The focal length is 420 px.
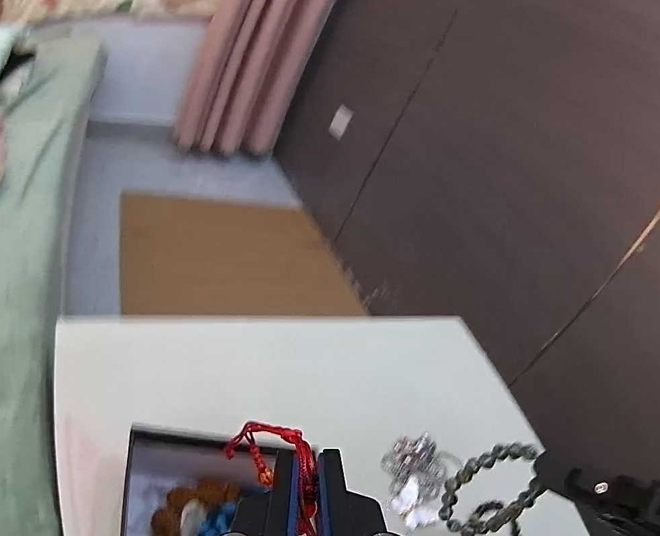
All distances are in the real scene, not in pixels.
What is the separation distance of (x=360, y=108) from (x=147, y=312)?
0.915 m

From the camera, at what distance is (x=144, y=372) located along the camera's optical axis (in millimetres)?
271

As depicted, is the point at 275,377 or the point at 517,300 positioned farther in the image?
the point at 517,300

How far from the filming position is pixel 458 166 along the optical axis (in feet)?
3.174

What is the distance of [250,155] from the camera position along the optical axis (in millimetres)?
1811

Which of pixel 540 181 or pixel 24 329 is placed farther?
pixel 540 181

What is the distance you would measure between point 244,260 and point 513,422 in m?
0.922

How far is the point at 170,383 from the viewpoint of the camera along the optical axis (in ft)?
0.901

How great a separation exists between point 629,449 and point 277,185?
1480 mm

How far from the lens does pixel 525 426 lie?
0.394m

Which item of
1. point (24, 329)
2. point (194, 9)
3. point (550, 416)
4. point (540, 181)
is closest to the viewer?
point (24, 329)

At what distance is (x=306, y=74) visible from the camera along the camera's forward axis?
1.625 meters

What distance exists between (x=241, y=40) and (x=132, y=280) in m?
0.958

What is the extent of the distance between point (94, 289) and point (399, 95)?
0.981 meters

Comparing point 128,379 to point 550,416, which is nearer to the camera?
point 128,379

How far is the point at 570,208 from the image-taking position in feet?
2.347

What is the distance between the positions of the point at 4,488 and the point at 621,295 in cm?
84.8

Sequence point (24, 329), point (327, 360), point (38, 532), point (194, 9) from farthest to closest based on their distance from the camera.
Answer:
point (194, 9) → point (327, 360) → point (24, 329) → point (38, 532)

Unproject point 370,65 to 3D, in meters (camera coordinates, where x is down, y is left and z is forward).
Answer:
(-0.688, -0.140, 1.277)

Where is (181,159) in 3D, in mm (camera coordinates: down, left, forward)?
(-452, 576, 1553)

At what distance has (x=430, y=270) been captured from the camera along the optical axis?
3.351ft

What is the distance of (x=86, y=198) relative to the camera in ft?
3.720

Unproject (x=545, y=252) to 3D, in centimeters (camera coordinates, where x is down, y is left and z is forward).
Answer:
(-4.9, -43.0, 75.9)
